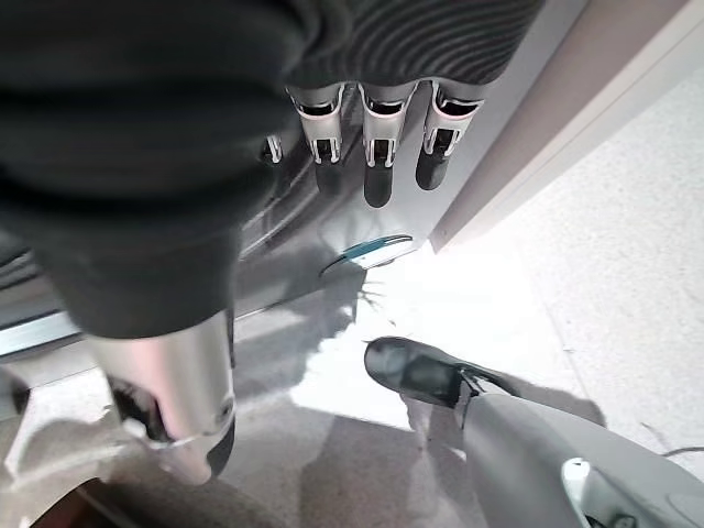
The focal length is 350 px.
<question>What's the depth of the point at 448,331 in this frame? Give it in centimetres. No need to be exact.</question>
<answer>50</answer>
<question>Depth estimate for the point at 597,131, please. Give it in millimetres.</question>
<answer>209</answer>
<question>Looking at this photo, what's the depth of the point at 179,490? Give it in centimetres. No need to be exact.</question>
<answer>49</answer>
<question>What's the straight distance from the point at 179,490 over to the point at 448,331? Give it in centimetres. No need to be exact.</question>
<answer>44</answer>
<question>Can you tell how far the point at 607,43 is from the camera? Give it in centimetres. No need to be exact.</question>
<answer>14</answer>
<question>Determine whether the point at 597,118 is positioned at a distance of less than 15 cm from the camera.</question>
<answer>Nope.</answer>
